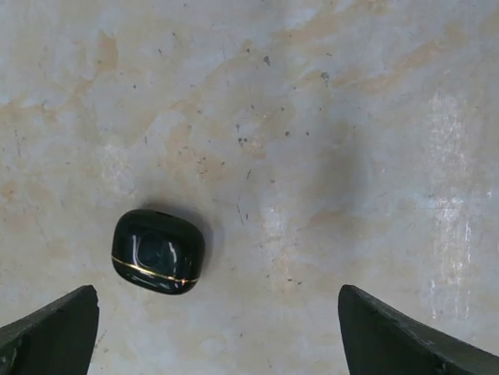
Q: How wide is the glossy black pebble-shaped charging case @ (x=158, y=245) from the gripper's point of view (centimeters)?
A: 5.2 cm
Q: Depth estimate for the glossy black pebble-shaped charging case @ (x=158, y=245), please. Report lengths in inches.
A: 8.9 in
